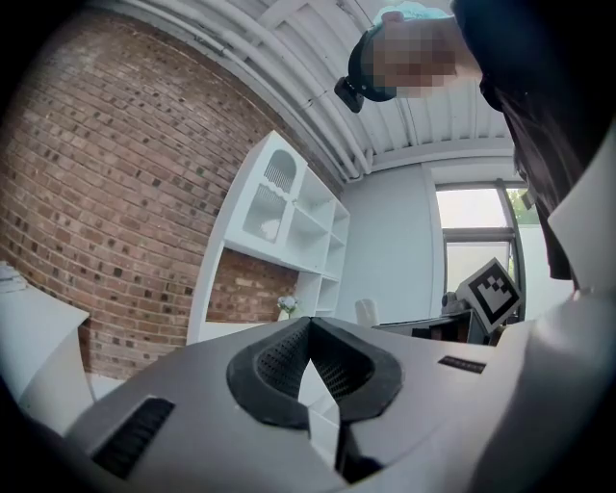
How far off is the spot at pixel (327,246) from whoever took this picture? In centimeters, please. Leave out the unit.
107.8

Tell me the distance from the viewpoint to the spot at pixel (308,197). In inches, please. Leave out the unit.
47.7

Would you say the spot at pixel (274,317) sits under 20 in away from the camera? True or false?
False.

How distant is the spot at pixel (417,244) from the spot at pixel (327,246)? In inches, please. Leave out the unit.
35.7

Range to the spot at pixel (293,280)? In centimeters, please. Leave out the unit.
120.9

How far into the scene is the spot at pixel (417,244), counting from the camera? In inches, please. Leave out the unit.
47.3

